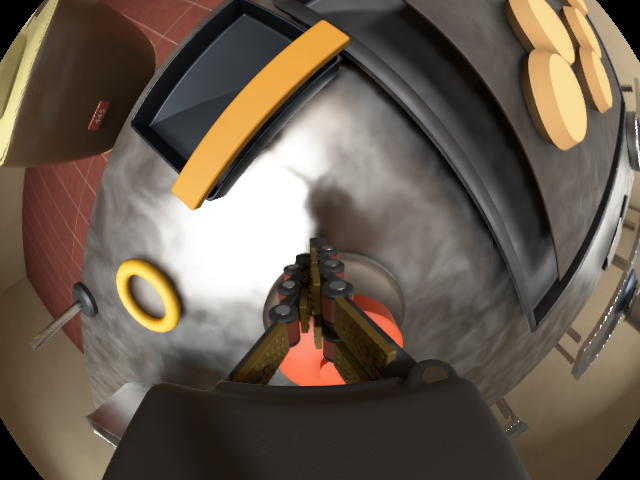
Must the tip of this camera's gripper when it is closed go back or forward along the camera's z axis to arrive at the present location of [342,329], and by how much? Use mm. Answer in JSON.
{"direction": "back", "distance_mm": 82}

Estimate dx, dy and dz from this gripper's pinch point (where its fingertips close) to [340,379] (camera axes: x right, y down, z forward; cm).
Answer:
(2.4, 9.2, -0.9)

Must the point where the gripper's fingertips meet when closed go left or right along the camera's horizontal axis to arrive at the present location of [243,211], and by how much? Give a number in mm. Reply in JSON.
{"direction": "left", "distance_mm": 61}

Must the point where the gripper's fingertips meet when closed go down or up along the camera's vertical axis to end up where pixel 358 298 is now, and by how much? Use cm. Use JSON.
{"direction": "down", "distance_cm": 2.2}

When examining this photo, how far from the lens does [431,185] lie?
183mm

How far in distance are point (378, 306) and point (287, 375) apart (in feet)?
0.334

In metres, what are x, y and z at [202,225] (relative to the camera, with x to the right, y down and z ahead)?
(-0.112, -0.014, 0.189)

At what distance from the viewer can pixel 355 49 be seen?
0.376 feet

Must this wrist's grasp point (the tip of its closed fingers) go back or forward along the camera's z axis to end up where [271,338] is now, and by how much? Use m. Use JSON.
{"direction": "back", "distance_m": 0.083}

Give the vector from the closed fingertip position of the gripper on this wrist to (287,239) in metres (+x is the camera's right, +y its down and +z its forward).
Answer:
(-0.022, -0.025, 0.029)

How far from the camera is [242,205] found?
18.5cm

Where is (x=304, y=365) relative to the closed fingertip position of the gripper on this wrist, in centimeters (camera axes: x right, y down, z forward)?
(-0.6, 8.1, -0.4)

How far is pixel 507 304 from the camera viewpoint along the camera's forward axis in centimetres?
24.0

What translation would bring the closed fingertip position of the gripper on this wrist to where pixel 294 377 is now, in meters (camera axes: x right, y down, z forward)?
(-0.016, 0.099, 0.003)

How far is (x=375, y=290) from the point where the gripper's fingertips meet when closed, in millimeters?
67

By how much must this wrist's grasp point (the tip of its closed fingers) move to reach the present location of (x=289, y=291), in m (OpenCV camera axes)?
(-0.010, 0.005, -0.047)

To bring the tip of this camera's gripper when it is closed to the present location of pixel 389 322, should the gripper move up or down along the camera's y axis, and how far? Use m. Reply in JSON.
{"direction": "down", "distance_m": 0.039}

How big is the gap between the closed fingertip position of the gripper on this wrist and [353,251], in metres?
0.053

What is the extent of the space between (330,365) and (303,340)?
0.030 m

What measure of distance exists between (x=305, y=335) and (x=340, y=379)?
0.054 m
